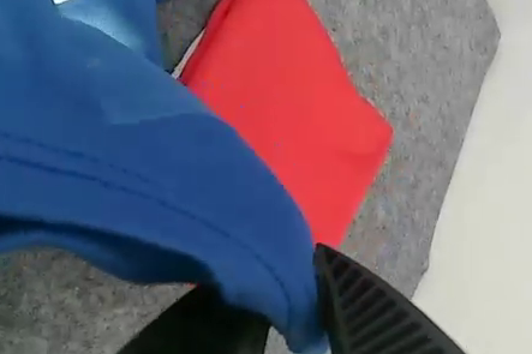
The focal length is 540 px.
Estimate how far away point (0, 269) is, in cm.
22.6
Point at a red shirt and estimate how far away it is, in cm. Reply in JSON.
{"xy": [276, 81], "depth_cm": 28.5}
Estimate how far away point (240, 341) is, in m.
0.102
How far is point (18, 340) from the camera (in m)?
0.235
